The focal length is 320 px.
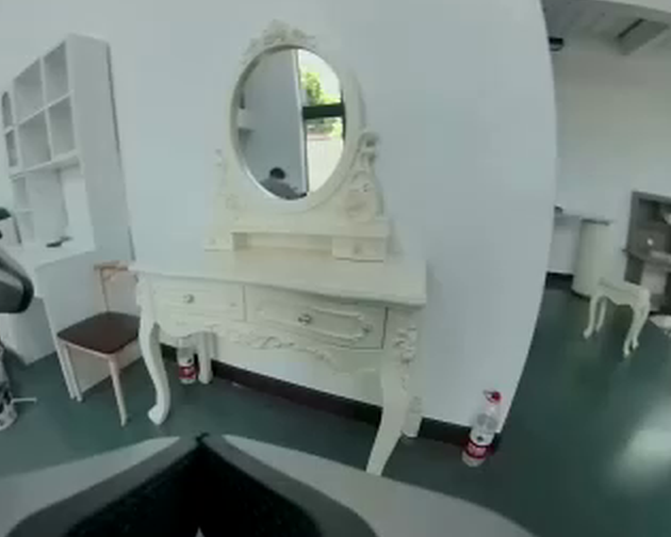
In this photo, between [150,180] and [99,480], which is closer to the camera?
[99,480]

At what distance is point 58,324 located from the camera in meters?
1.262

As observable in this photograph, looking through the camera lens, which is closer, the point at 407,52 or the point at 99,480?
the point at 99,480

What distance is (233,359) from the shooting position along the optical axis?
167.1 cm

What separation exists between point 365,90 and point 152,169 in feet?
3.823

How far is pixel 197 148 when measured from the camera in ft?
4.721

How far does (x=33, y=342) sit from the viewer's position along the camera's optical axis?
1.494 metres

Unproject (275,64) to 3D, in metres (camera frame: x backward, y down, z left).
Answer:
(-1.212, -0.835, 0.186)

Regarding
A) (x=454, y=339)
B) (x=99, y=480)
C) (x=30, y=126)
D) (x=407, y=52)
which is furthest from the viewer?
(x=30, y=126)

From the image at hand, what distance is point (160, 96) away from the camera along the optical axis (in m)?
1.404

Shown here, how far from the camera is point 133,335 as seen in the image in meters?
1.303

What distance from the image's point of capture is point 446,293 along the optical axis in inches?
50.18

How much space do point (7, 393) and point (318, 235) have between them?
194.4 centimetres

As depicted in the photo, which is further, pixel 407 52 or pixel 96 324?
pixel 96 324

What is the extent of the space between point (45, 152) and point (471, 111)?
2.521 meters

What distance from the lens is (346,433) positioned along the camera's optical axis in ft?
4.748

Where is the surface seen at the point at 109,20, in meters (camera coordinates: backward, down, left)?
(-1.313, -1.532, 1.154)

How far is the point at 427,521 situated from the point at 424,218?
1228mm

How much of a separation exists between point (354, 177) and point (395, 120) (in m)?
0.252

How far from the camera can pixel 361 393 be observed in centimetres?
152.9

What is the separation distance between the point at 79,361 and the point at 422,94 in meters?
2.018

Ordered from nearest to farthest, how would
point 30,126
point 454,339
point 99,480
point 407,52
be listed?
point 99,480 < point 407,52 < point 454,339 < point 30,126

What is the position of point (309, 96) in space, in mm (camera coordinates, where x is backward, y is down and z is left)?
(-1238, -679, 64)
